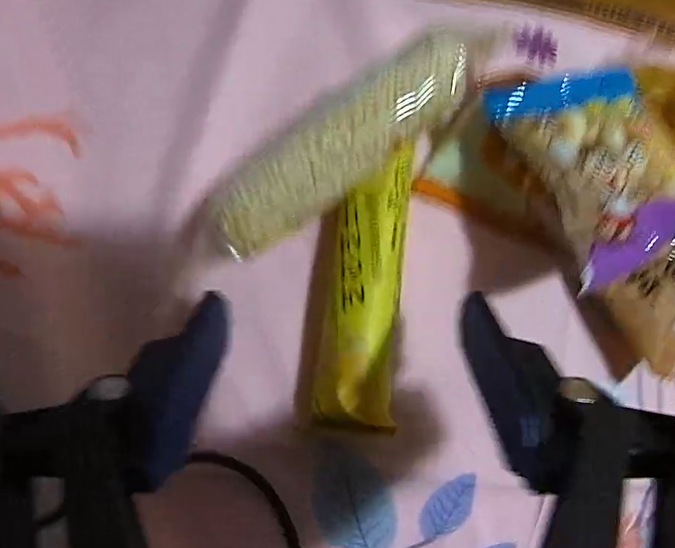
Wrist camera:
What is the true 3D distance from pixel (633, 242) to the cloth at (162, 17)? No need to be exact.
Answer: approximately 216 mm
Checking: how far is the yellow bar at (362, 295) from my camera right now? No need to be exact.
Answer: approximately 140 mm
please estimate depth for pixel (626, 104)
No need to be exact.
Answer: approximately 138 mm
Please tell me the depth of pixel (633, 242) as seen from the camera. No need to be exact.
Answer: approximately 118 mm
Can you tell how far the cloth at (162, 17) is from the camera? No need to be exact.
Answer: approximately 185 mm
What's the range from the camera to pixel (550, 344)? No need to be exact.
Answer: approximately 158 mm
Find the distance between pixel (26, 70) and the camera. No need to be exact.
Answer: approximately 171 mm
